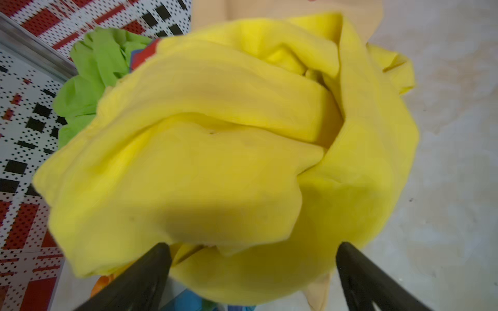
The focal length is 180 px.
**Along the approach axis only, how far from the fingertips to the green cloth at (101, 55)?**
23.4 cm

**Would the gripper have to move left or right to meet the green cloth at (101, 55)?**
Left

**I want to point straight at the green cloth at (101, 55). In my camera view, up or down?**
Up

